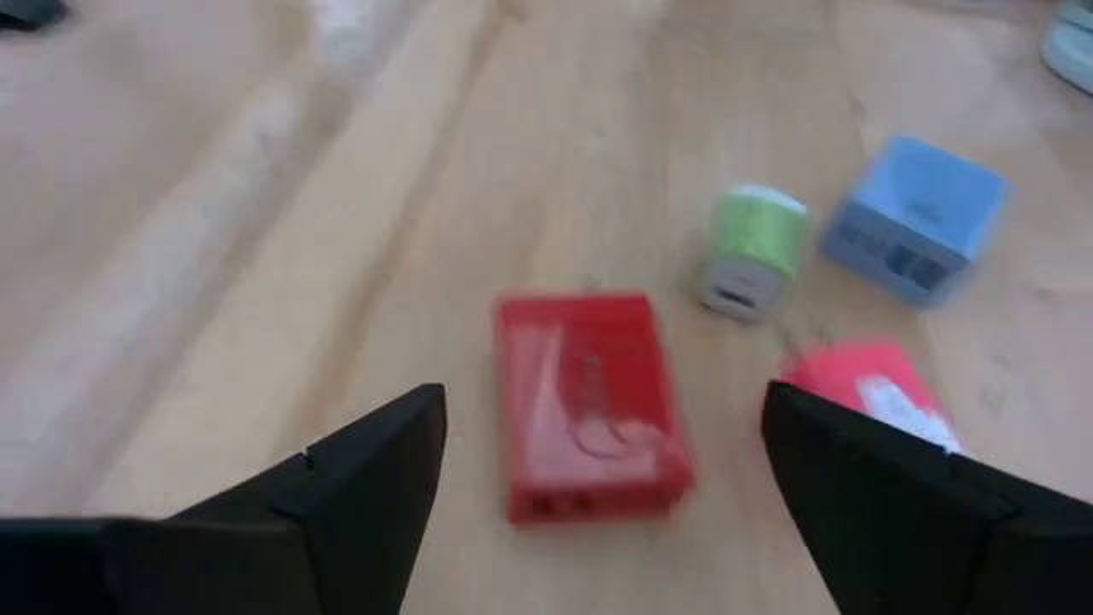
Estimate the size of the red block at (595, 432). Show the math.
Real size ≈ 5.7 cm
Opposite edges: (586, 294), (601, 517)
Apparent size = √((601 - 586)² + (517 - 294)²) = 224 px
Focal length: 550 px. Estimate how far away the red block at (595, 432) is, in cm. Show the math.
Distance from the camera = focal length · real size / apparent size = 550 · 5.7 / 224 = 14.0 cm
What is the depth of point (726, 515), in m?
0.144
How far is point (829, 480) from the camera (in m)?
0.083
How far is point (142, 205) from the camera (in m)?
0.195
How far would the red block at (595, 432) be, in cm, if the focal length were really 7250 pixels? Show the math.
Distance from the camera = focal length · real size / apparent size = 7250 · 5.7 / 224 = 184.5 cm
